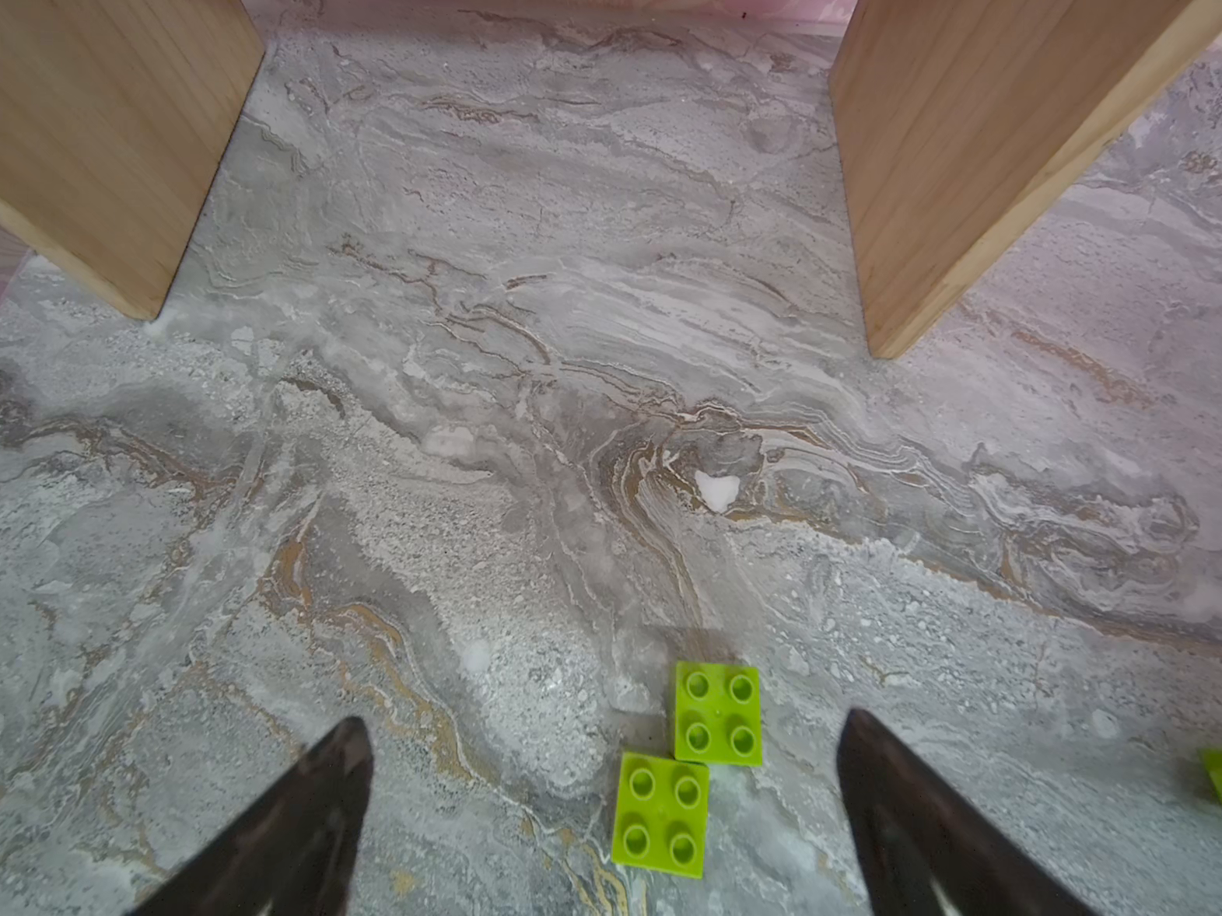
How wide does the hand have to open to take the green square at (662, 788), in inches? 1.3 inches
